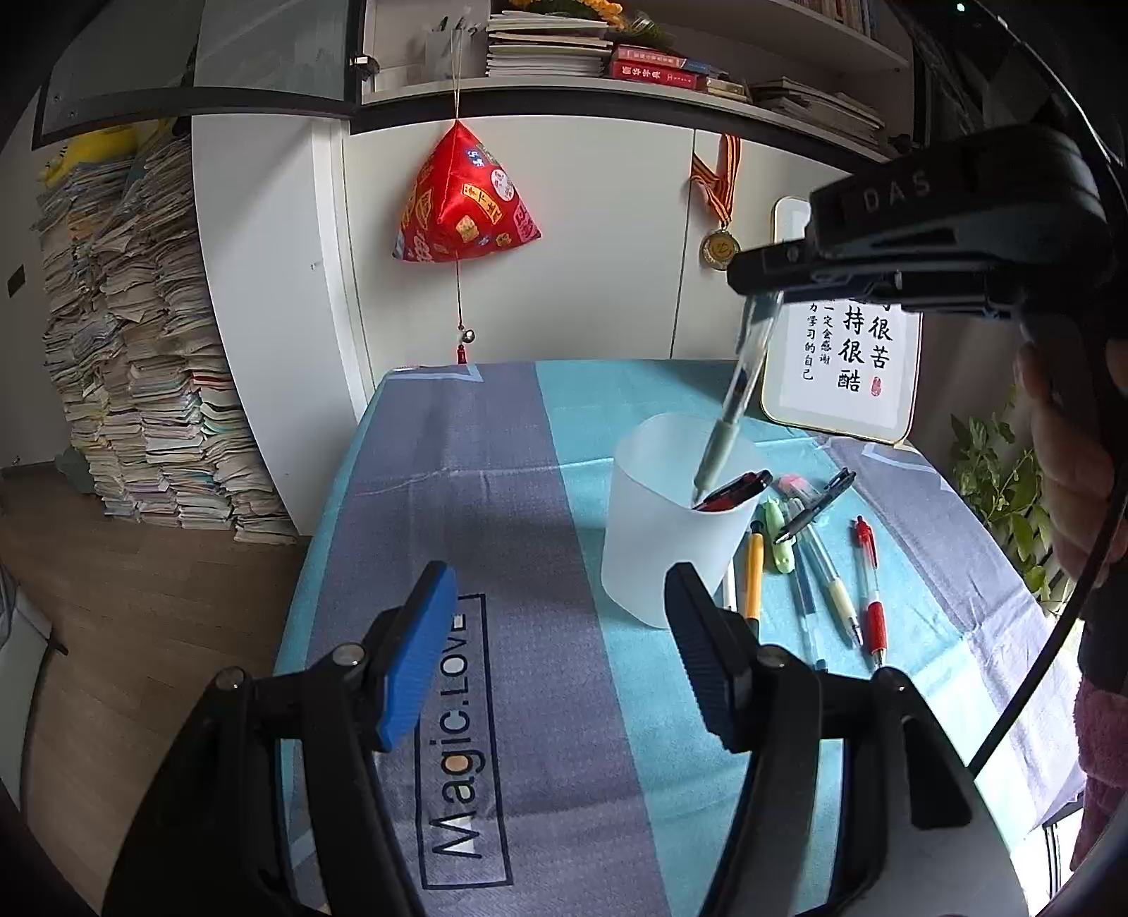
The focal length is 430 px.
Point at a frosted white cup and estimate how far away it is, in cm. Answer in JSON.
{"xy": [656, 530], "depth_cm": 18.3}
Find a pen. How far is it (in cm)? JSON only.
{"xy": [875, 612], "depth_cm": 21.3}
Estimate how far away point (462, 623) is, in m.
0.222
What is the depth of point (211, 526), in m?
0.877
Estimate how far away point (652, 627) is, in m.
0.226
